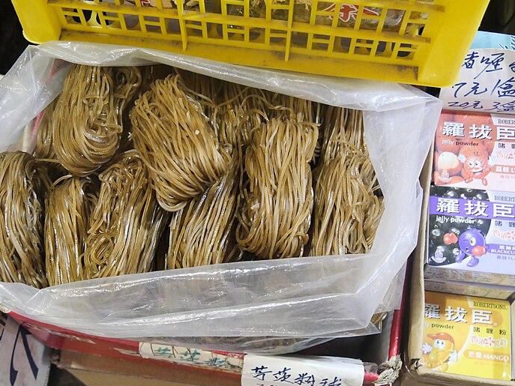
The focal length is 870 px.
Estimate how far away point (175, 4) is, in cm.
80.4
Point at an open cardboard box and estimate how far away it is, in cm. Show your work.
Pixel: (216, 360)
Edge pixels: (21, 321), (399, 360)
Size in pixels = √((399 − 21)² + (360 − 321)²) = 380 px
Actual size ≈ 39.8 cm
Depth = focal length × actual size / size in pixels = 870 × 39.8 / 380 = 91.1 cm
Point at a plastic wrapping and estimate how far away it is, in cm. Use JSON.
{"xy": [215, 285], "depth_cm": 82.6}
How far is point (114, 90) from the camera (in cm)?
89.0
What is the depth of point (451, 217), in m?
0.920
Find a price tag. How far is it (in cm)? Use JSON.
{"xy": [306, 380], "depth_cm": 87.1}
